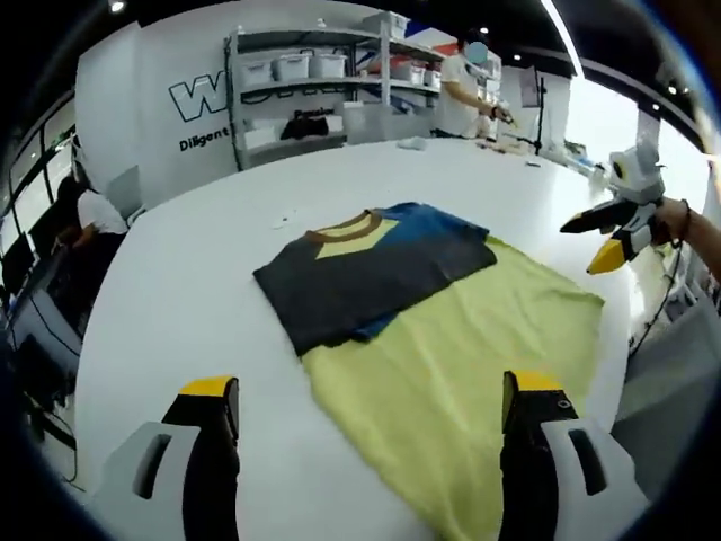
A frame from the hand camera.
closer to camera: the spot at x=540, y=161 or the spot at x=345, y=299? Return JSON.
=> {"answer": "spot at x=345, y=299"}
Depth to the spot at x=323, y=276, please. Use centimetres. Return JSON.
=> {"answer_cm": 29}
What's the z-distance of the spot at x=570, y=275 from the camera? Use centimetres. Return JSON.
=> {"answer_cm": 29}
the depth at the spot at x=238, y=264? Use centimetres. Return JSON.
=> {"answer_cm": 33}
What depth does the camera see the spot at x=361, y=398 at? Use centimetres. Return JSON.
=> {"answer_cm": 18}
Camera-to-spot at x=273, y=113 range? Use centimetres. Return JSON.
=> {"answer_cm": 204}
I need the actual distance from the spot at x=361, y=398 to the spot at x=238, y=264, not the on-screen one. Use centimetres. Return JSON.
=> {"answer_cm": 27}
